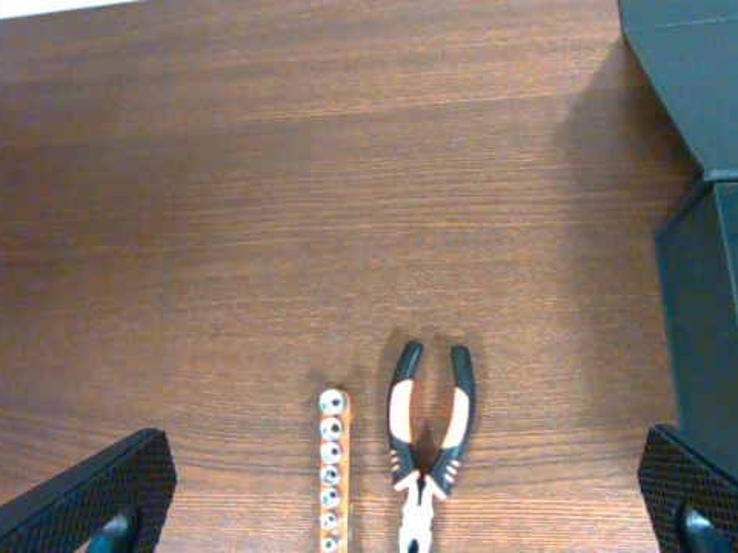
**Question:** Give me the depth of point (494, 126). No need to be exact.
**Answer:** It's roughly 14 inches from the lens.

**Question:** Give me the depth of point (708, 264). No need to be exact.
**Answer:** It's roughly 10 inches from the lens.

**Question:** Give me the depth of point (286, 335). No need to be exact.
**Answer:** It's roughly 14 inches from the lens.

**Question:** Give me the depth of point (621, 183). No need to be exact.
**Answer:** It's roughly 13 inches from the lens.

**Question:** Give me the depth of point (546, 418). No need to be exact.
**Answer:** It's roughly 12 inches from the lens.

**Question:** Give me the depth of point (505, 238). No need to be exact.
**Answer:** It's roughly 13 inches from the lens.

